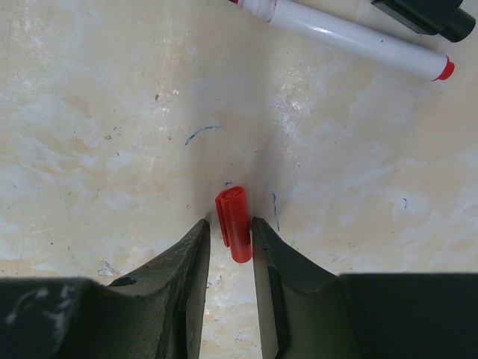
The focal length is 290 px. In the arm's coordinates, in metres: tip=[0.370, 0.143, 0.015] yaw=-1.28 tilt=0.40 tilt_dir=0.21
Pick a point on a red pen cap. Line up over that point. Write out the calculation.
Red pen cap: pixel (231, 203)
Spot straight below the gripper: (231, 221)
Offset right in the image ≈ 0.001 m
Offset up in the image ≈ 0.016 m
Image right, in the arm's axes = (cos(yaw), sin(yaw)) = (cos(-1.28), sin(-1.28)) = (0.287, -0.958)
Image up, in the arm's axes = (-sin(yaw), cos(yaw)) = (0.958, 0.287)
Move = offset right * image right + offset up * image up = 0.001 * (0.287, -0.958) + 0.016 * (0.958, 0.287) = (0.016, 0.004) m
Target = tip + move = (0.370, 0.143) + (0.016, 0.004) = (0.386, 0.147) m
Distance to move = sqrt(0.016^2 + 0.004^2) = 0.016 m
Lined up before moving (within 0.02 m)? 0.016 < 0.02, so yes
